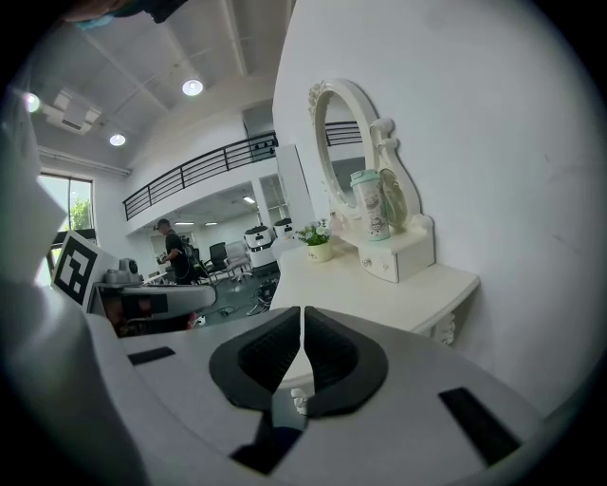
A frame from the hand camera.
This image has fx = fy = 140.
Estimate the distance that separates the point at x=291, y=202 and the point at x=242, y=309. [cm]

Around 160.4 cm.

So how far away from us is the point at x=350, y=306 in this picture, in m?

Around 0.279 m.

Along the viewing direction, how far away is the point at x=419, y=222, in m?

Around 0.301 m.

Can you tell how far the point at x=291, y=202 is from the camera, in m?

Around 1.648 m.

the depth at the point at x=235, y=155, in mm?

Around 3512 mm.

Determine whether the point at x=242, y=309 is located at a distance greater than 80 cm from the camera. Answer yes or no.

Yes.

